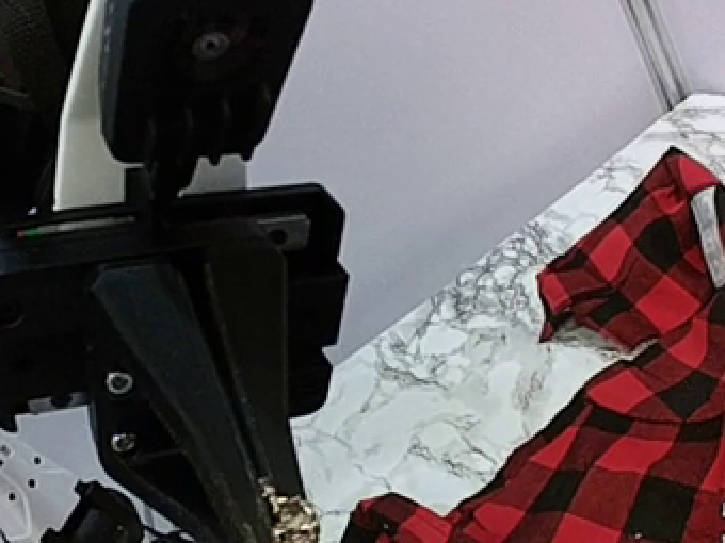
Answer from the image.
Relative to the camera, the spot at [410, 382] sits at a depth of 64 centimetres.
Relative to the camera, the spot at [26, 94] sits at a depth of 22 centimetres.
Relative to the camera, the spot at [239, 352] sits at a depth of 15 centimetres.
